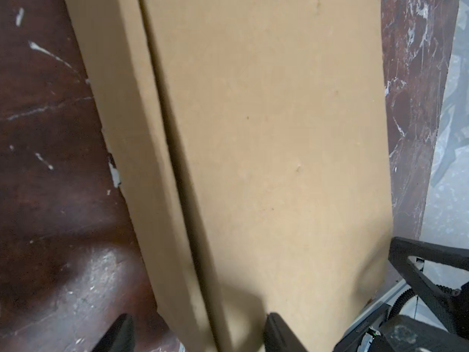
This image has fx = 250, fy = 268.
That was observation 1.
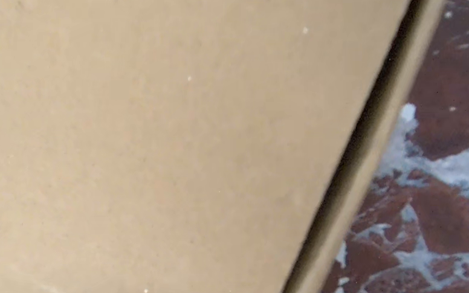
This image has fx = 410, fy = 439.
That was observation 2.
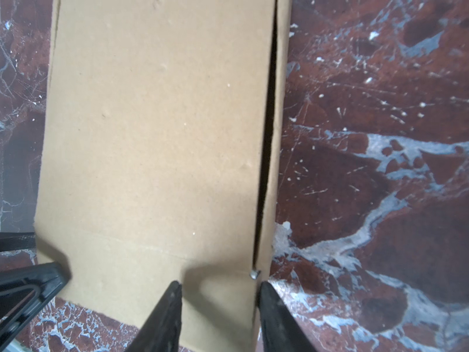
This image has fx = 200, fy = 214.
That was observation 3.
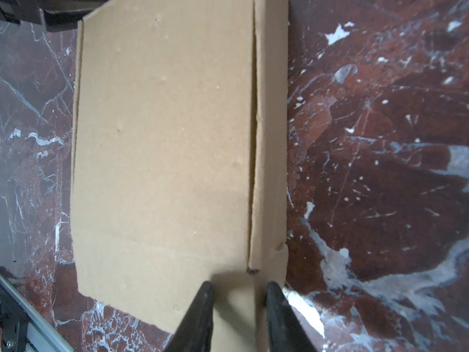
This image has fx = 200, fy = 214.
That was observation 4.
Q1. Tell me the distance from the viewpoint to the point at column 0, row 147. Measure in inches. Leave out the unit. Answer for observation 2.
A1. 4.2

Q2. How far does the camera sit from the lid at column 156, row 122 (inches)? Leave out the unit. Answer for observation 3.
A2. 4.1

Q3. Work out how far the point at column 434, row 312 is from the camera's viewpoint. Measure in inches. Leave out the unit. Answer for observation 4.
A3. 3.7

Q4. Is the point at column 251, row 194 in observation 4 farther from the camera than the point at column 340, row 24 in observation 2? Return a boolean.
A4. false

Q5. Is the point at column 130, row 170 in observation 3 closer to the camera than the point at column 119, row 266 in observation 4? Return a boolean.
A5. true

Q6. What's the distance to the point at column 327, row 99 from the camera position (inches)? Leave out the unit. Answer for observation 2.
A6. 4.2

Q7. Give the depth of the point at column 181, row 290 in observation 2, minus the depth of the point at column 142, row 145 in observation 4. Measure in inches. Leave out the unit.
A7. -0.8

